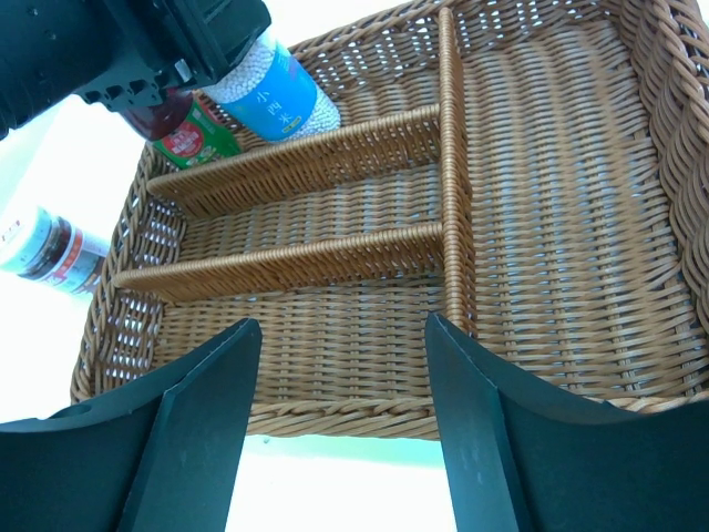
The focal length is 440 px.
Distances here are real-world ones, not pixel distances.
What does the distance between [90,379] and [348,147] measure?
24.0 centimetres

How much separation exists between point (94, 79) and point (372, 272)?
0.190 m

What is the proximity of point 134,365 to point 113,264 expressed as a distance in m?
0.080

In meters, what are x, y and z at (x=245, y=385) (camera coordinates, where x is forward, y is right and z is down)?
(0.130, -0.033, 0.035)

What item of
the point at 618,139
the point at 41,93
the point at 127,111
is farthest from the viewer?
the point at 127,111

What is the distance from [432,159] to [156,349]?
26.0 centimetres

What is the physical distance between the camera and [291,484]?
0.269 meters

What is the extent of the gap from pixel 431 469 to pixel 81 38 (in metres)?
0.273

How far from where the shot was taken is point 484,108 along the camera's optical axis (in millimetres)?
309

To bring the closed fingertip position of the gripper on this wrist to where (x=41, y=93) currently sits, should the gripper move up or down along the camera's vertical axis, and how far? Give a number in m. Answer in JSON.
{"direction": "up", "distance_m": 0.094}

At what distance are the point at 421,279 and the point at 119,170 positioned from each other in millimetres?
414

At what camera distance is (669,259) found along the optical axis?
22.2cm

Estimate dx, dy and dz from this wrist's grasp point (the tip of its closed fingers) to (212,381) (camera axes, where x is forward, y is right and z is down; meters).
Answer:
(-0.047, -0.029, 0.007)

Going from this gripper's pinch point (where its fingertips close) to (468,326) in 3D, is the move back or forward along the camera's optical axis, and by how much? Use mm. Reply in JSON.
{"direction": "forward", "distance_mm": 67}

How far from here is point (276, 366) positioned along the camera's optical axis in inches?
11.75

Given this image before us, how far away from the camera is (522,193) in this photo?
10.73 inches

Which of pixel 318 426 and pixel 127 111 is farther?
pixel 127 111

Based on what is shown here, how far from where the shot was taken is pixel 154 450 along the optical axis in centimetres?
7.4

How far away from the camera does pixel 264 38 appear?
0.904 ft

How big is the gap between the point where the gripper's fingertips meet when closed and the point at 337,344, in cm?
14.1

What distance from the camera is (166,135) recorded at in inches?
12.69

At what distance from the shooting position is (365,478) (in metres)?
0.252

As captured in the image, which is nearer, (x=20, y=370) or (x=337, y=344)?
(x=337, y=344)

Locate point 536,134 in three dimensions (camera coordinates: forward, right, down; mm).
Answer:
(285, 119, -89)

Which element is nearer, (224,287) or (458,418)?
(458,418)

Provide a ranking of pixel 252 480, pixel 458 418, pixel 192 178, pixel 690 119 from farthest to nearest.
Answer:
pixel 192 178, pixel 252 480, pixel 690 119, pixel 458 418

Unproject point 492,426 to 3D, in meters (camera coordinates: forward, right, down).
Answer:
(0.077, 0.024, 0.028)
